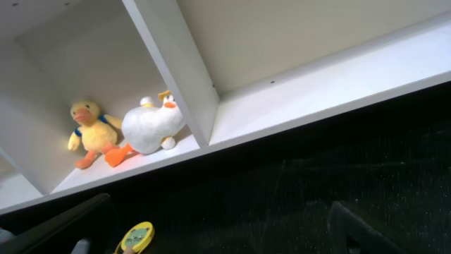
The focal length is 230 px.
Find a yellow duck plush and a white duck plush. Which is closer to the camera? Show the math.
Yellow duck plush: at (94, 132), depth: about 45.6 cm
White duck plush: at (152, 123), depth: about 35.2 cm
Compare the depths: 35.2 < 45.6
Answer: white duck plush
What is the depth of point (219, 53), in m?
0.457
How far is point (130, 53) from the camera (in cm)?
43.5
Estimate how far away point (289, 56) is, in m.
0.454
